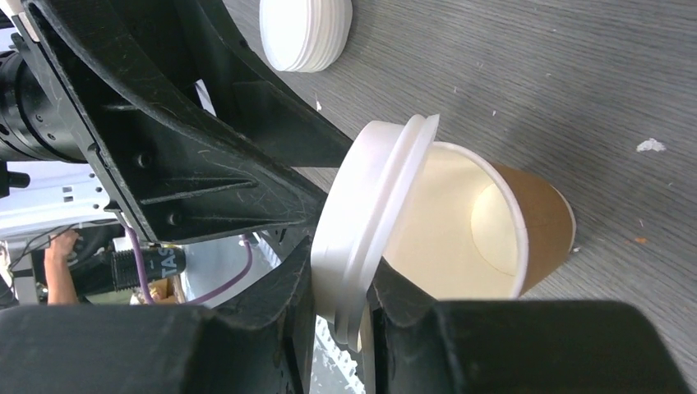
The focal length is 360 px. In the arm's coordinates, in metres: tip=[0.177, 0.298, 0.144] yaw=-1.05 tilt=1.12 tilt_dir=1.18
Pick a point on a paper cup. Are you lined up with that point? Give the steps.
Paper cup: pixel (482, 237)
Spot straight below the gripper: (430, 230)
Error right in the image ≈ 0.007 m
Error up in the image ≈ -0.008 m
Image right, in the arm's axes = (cos(yaw), sin(yaw)) = (cos(-1.05), sin(-1.05)) = (0.498, -0.867)
Image up, in the arm's axes = (-sin(yaw), cos(yaw)) = (0.867, 0.498)
Move = error right * image right + error up * image up = 0.007 * (0.498, -0.867) + (-0.008) * (0.867, 0.498) = (-0.003, -0.010) m
New position = tip + move = (0.177, 0.298) + (-0.003, -0.010) = (0.174, 0.288) m
Distance to move = sqrt((-0.003)^2 + (-0.010)^2) = 0.010 m
Lined up (within 0.02 m)? 0.010 < 0.02, so yes
